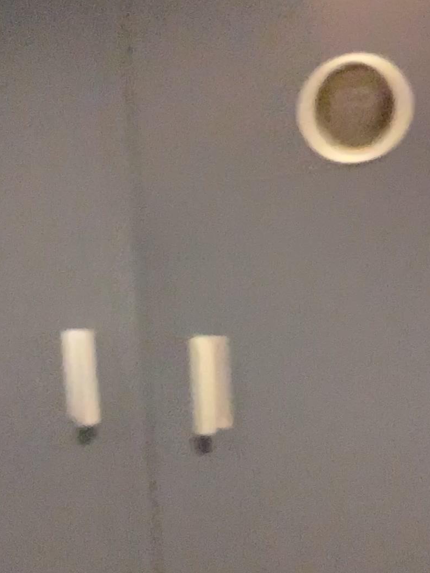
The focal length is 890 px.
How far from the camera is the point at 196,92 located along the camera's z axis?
1739 mm

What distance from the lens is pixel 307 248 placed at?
1747mm

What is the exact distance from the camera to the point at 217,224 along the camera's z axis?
70.3 inches

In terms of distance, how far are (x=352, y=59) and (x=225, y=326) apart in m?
0.58

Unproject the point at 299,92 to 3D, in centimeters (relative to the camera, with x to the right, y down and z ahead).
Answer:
(16, -36, 168)

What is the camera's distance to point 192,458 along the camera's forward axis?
6.30 ft

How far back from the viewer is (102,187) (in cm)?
183

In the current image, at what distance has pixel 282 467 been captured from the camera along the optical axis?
187 centimetres

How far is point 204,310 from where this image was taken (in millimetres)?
1834

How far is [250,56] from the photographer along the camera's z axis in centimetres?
169

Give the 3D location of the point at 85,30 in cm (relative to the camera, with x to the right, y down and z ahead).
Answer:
(-25, -50, 177)

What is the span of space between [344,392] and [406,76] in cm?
63

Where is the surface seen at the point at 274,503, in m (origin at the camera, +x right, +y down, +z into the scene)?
(0.13, 0.47, 1.89)

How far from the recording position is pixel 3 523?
2.09m
